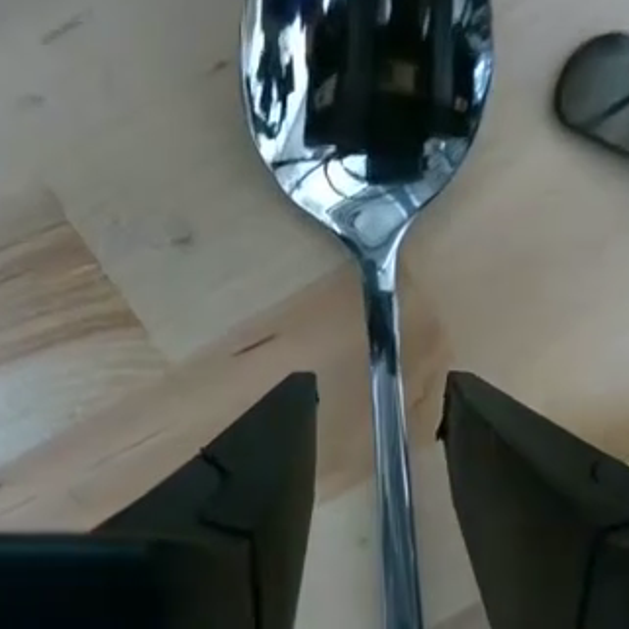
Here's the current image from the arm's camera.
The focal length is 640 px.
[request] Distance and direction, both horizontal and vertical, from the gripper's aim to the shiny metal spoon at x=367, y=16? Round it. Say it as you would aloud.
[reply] left zero centimetres, up six centimetres
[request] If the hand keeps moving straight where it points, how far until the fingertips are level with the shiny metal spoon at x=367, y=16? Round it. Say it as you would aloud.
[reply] one centimetre
